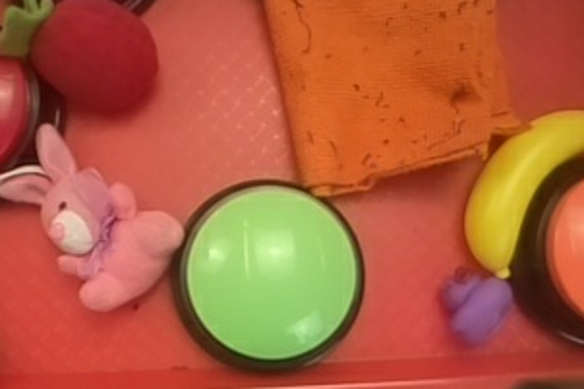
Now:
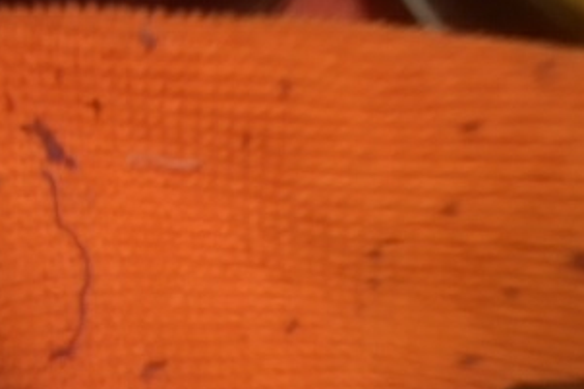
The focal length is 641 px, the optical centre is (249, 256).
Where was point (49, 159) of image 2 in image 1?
[296, 6]
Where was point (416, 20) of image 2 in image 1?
out of view
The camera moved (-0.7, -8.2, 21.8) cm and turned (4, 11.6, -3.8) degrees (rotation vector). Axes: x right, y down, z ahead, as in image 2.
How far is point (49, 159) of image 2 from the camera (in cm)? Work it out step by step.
Match in image 1: (296, 6)
Lens distortion: small
With the camera's turn undone = (296, 6) rotated by (-4, -11.6, 3.8) degrees = (181, 55)
Parallax in x = 181 - 49 = 132 px
Pixels from centre = 181 - 249 = -68 px
Depth = (focal length · move right - pixels from centre · move ahead) / parallax = (641 · (-0.7) - (-68) · 21.8) / 132 = (-448.7 - (-1482.4)) / 132 = 1033.7 / 132 = 7.8 cm
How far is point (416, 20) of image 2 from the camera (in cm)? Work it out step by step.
Match in image 1: out of view, so can't triangulate
Estimated depth ≈ 10.1 cm
